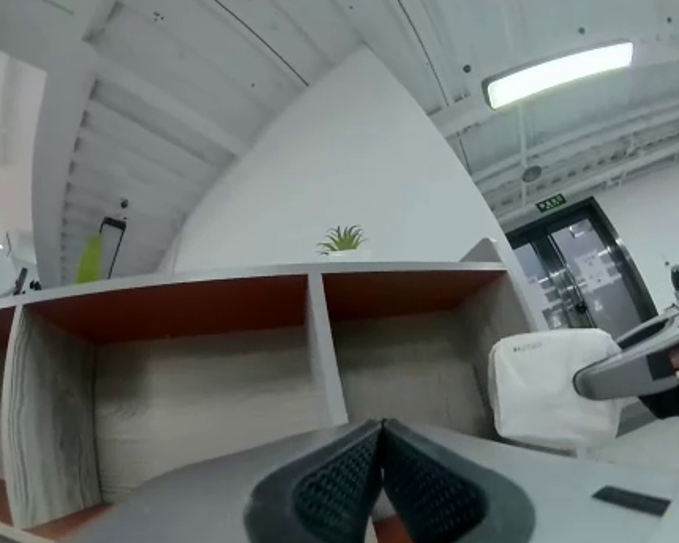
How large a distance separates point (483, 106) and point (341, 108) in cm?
107.8

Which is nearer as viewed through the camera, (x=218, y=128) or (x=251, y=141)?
(x=218, y=128)

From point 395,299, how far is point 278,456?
0.240m

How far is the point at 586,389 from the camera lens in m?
0.103

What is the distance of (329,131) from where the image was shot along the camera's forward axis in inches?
37.08

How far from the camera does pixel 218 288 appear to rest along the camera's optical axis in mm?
200

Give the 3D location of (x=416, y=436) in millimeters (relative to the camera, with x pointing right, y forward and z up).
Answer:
(29, 77, -65)

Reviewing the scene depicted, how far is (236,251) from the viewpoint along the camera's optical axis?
1.089m

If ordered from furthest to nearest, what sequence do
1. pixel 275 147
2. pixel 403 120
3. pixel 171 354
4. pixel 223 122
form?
1. pixel 223 122
2. pixel 275 147
3. pixel 403 120
4. pixel 171 354

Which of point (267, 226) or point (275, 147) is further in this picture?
point (275, 147)

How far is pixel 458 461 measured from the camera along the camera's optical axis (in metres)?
0.055

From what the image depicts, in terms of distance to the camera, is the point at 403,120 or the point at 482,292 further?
the point at 403,120

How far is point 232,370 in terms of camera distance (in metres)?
0.265

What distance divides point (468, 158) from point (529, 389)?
226.2 cm

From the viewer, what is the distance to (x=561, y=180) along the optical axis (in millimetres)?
2020

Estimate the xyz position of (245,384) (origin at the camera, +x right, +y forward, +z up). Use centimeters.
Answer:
(-11.5, 25.9, -13.1)

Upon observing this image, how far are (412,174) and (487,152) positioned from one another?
1.810 meters

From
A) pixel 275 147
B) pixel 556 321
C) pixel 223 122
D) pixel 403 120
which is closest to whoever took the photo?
pixel 403 120

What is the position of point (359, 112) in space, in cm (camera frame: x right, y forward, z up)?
(6.2, 86.5, 62.8)

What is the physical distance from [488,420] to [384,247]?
0.433 meters

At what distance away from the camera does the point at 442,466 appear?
0.055 metres

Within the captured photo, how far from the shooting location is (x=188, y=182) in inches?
68.93

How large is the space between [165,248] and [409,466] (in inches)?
111.62
